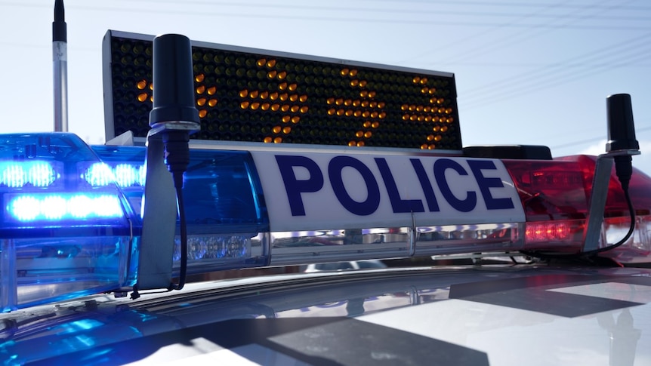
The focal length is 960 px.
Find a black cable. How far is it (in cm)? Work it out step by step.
Position in the image: (182, 231)
Opposite edges: (179, 172), (182, 287)
Apparent size = sqrt((182 - 179)^2 + (287 - 172)^2) = 115 px
Real size ≈ 15.3 cm
Depth = focal length * real size / apparent size = 960 * 15.3 / 115 = 127.7 cm
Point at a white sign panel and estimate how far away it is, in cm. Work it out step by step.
Position in the image: (382, 192)
Opposite edges: (262, 187), (516, 194)
Apparent size = sqrt((516 - 262)^2 + (194 - 187)^2) = 254 px
Real size ≈ 41.2 cm
Depth = focal length * real size / apparent size = 960 * 41.2 / 254 = 155.7 cm
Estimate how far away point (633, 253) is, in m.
1.715
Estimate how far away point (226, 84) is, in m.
1.911
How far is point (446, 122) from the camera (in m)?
2.223
